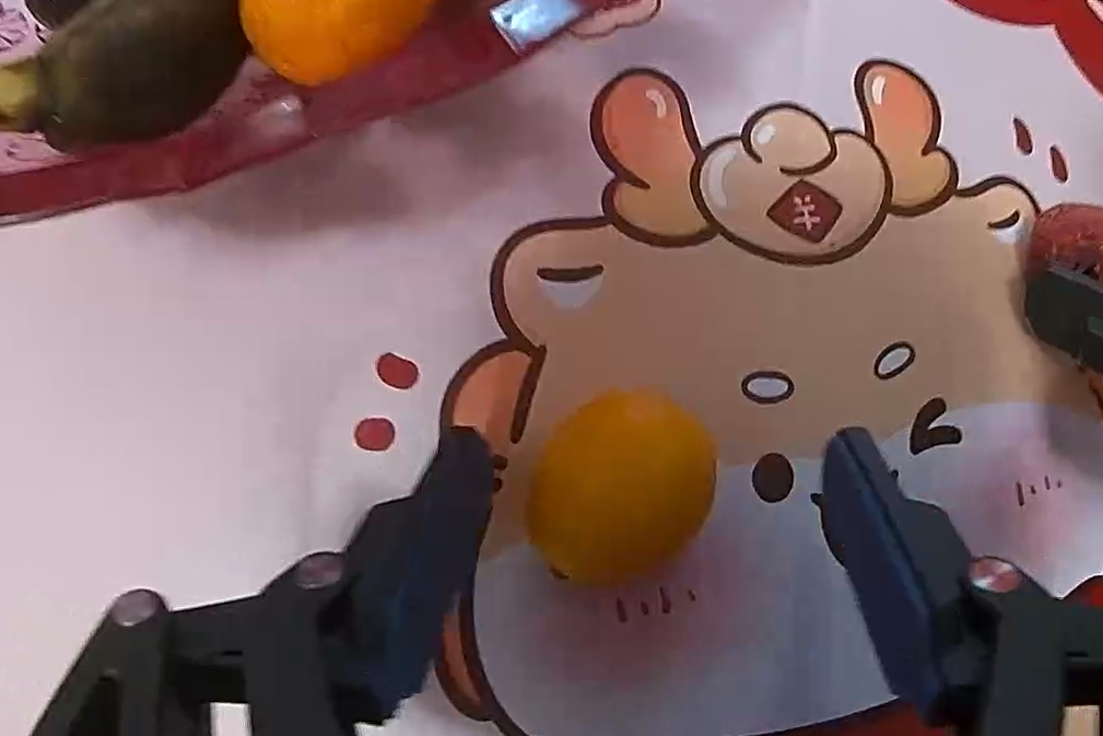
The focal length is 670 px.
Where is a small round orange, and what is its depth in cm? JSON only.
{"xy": [622, 485], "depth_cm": 10.7}
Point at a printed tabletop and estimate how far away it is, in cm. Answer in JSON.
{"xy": [106, 384], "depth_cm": 12.4}
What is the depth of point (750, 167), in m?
0.17
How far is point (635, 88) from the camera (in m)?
0.17
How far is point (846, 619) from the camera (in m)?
0.12
